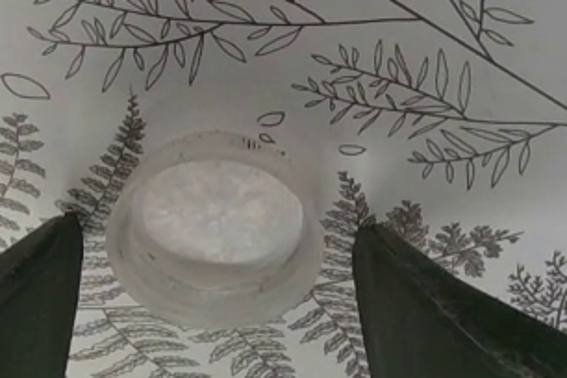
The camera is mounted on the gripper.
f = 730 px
(1) Set the gripper width for the pale translucent bottle cap at (214, 236): how wide is it? Round it.
Solution: 4 cm
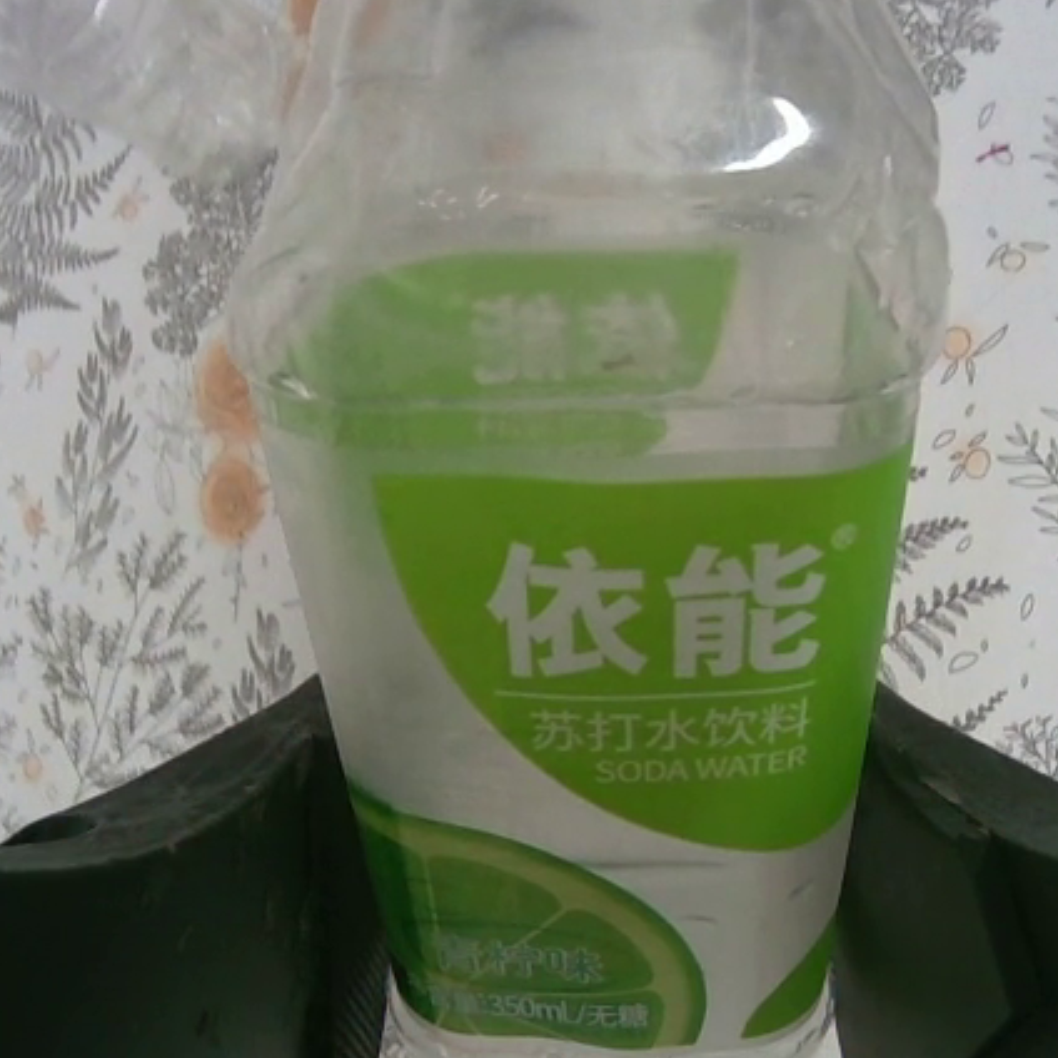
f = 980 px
(2) Set the gripper width for the green label at (664, 642): how wide is it? Round it.
Solution: 4 cm
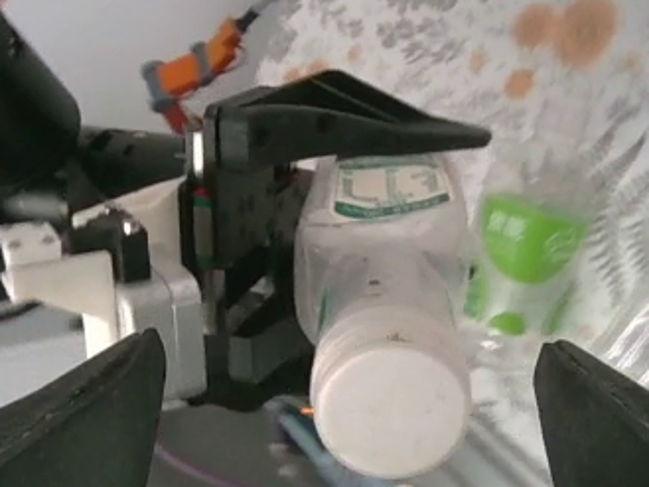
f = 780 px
(3) Set the gripper width for the white cap at (389, 399): how wide is it? Round it.
Solution: 4 cm
